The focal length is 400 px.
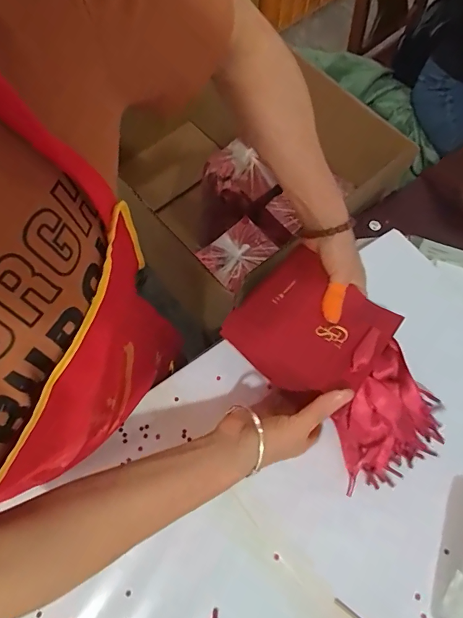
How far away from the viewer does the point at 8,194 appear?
17.3cm

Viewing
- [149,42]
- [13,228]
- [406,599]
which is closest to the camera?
[13,228]

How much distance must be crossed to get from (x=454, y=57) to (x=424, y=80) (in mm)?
88

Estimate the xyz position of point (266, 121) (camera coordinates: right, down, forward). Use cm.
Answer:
(3.1, -16.7, 35.7)

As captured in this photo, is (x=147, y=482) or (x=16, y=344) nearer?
(x=16, y=344)

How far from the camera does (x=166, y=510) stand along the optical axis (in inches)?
11.46

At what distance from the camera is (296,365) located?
39.2cm

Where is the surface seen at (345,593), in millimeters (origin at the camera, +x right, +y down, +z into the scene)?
(109, 274, 385)

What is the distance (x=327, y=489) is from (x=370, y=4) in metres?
1.428

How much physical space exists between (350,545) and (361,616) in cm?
5.9

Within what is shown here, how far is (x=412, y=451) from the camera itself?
1.390ft

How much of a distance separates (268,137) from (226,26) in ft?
0.320

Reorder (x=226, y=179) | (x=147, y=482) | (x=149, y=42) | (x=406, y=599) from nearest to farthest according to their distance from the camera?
(x=149, y=42), (x=147, y=482), (x=406, y=599), (x=226, y=179)

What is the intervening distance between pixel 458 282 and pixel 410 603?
38.6 centimetres

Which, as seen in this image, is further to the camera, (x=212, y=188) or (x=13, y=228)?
(x=212, y=188)

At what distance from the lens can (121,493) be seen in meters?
0.288

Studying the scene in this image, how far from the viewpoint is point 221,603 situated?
15.07 inches

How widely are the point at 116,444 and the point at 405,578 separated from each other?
0.320m

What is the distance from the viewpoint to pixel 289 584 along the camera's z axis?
0.387 m

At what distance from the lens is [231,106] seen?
365 mm

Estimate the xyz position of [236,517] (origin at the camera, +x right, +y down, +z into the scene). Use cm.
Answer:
(0.5, 21.5, 41.2)

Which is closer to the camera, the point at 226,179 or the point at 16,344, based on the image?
the point at 16,344

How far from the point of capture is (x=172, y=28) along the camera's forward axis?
9.85 inches
